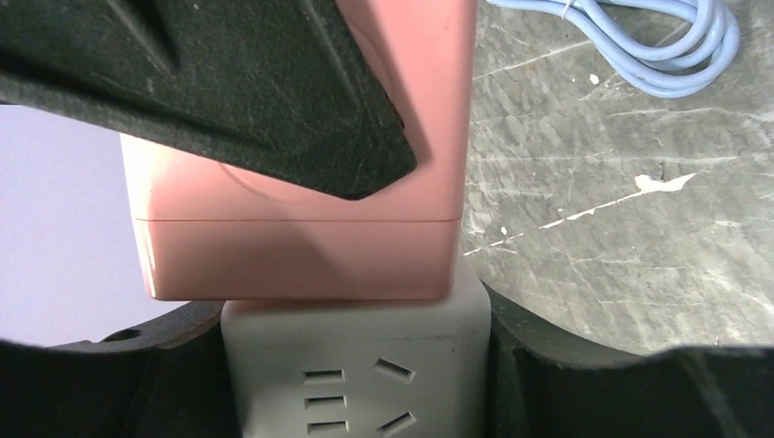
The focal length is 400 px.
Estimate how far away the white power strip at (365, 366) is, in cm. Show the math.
Actual size: about 5.3 cm
Opposite edges: (234, 391), (487, 343)
Size in pixels = sqrt((487 - 234)^2 + (391 - 343)^2) = 258 px
Depth = focal length * actual size / size in pixels = 400 * 5.3 / 258 = 8.2 cm
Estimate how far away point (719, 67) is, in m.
0.204
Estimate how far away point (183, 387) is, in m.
0.068
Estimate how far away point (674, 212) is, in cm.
24.2
